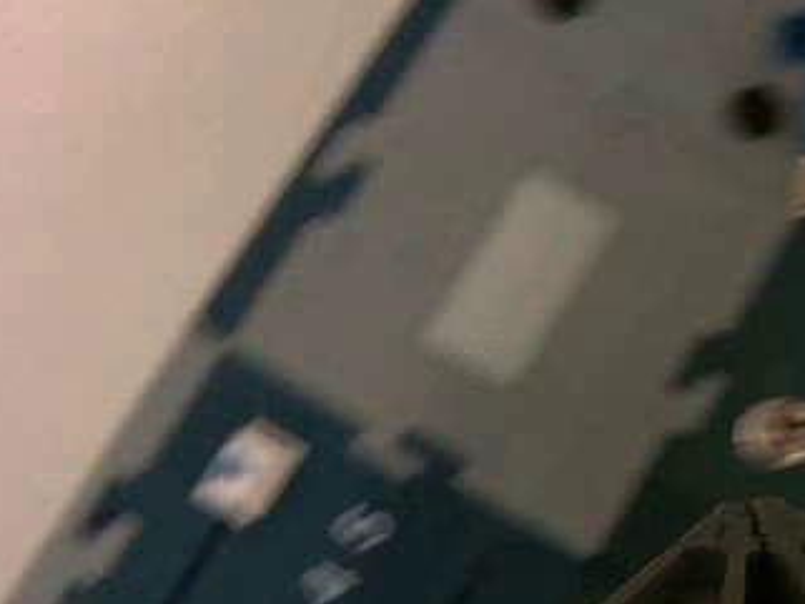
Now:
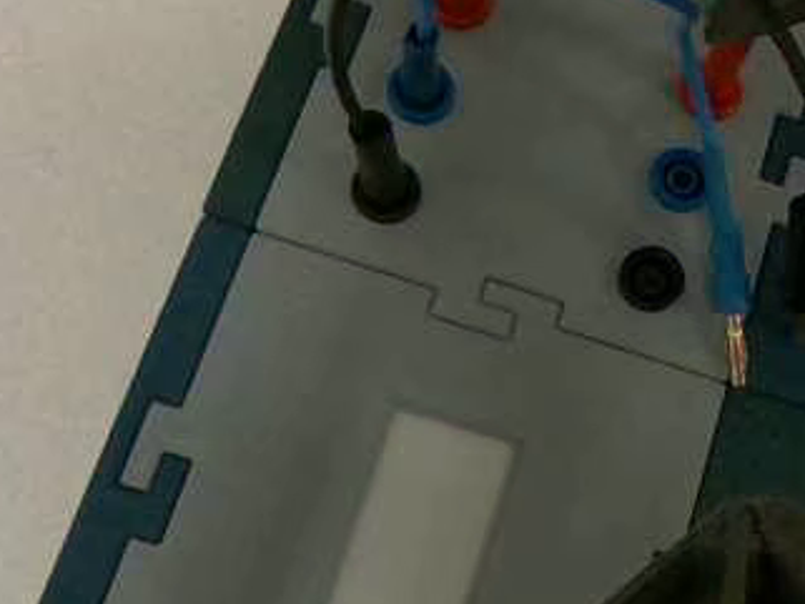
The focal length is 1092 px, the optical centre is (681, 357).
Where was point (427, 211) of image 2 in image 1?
[590, 16]
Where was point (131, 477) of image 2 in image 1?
[320, 170]
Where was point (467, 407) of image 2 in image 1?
[584, 179]
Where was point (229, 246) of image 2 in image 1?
[433, 7]
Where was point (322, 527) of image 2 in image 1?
[453, 242]
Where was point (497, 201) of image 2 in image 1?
[647, 22]
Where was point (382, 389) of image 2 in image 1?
[522, 149]
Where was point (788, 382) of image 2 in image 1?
out of view
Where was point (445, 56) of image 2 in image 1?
out of view
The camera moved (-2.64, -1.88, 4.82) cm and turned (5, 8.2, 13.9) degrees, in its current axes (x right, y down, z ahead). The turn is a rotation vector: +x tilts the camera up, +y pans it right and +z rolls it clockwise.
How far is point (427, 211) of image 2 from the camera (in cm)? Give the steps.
In image 1: (590, 16)
Lens distortion: small
Without the rotation = (590, 16) rotated by (-5, -8.2, -13.9) degrees = (366, 160)
Disparity in x = 366 - 427 = -61 px
Pixels from centre = 366 - 681 = -315 px
Depth = (focal length · move right - pixels from centre · move ahead) / disparity = (1092 · (-2.64) - (-315) · 4.82) / (-61) = (-2882.88 - (-1518.3)) / (-61) = -1364.58 / (-61) = 22.4 cm
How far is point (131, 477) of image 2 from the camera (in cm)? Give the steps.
In image 1: (320, 170)
Lens distortion: small
Without the rotation = (320, 170) rotated by (-5, -8.2, -13.9) degrees = (116, 374)
Disparity in y = 374 - 477 = -103 px
Pixels from centre = 374 - 357 = 17 px
Depth = (focal length · move down - pixels from centre · move ahead) / disparity = (1092 · (-1.88) - 17 · 4.82) / (-103) = (-2052.96 - 81.94) / (-103) = -2134.9 / (-103) = 20.7 cm
